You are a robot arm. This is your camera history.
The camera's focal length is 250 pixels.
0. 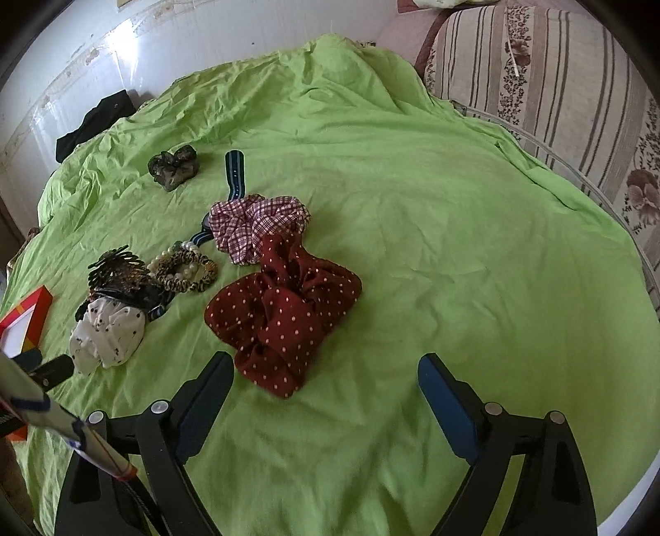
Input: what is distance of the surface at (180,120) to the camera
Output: It's 14.6 inches away.
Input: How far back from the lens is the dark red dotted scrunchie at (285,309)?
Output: It's roughly 5.4 inches from the lens.
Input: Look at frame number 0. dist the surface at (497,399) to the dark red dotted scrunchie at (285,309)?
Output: I get 5.1 inches.
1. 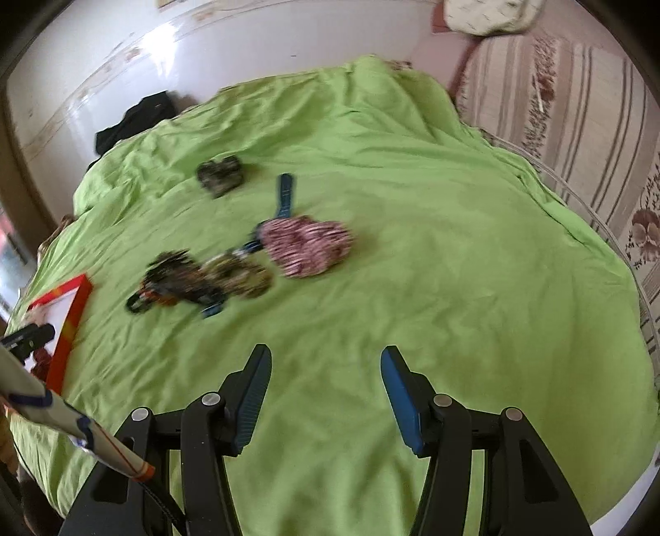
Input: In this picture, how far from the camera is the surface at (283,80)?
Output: Close to 17.7 inches.
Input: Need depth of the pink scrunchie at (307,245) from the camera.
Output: Looks like 9.6 inches.
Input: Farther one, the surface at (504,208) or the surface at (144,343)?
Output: The surface at (504,208) is further away.
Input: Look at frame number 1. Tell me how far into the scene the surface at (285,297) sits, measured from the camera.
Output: Approximately 9.6 inches.
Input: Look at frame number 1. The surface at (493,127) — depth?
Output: About 13.6 inches from the camera.
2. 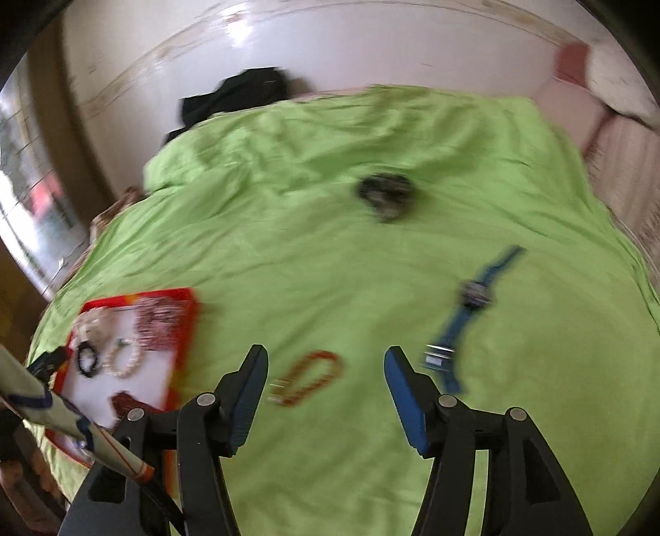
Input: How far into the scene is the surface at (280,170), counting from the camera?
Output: Roughly 18.5 inches from the viewpoint.
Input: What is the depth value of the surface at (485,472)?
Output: The surface at (485,472) sits about 5.4 inches away.
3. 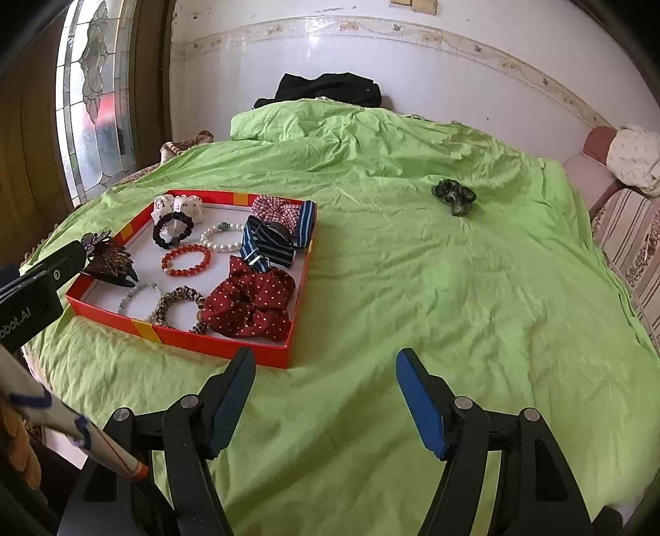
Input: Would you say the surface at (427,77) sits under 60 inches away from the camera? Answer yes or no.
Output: yes
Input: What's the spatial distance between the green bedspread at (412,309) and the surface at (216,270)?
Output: The distance is about 8.6 inches.
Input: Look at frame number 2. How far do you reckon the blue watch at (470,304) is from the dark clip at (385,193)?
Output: About 8.0 inches apart.
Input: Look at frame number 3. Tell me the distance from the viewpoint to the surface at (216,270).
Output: The camera is 10.4 inches from the surface at (216,270).
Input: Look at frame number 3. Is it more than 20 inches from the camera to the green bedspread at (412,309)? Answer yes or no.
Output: no
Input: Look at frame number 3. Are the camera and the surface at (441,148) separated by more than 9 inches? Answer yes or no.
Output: yes
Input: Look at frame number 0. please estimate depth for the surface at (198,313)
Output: It's about 7.2 inches away.
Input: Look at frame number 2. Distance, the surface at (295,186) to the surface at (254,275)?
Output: Somewhere around 9.1 inches.
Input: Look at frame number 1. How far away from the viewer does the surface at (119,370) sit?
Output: Close to 7.9 inches.
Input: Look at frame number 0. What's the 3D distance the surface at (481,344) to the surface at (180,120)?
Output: Somewhere around 23.2 inches.
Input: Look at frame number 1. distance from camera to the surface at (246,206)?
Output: 14.8 inches from the camera.
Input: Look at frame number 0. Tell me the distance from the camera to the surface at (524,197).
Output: The camera is 8.3 inches from the surface at (524,197).
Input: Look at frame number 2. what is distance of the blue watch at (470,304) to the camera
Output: Roughly 10.4 inches.
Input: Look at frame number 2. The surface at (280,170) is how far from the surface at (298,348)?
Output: roughly 14.6 inches
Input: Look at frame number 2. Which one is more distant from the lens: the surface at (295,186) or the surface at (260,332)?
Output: The surface at (295,186) sits farther back.
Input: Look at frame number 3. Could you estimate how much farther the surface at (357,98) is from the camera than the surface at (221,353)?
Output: Roughly 17.6 inches farther from the camera.
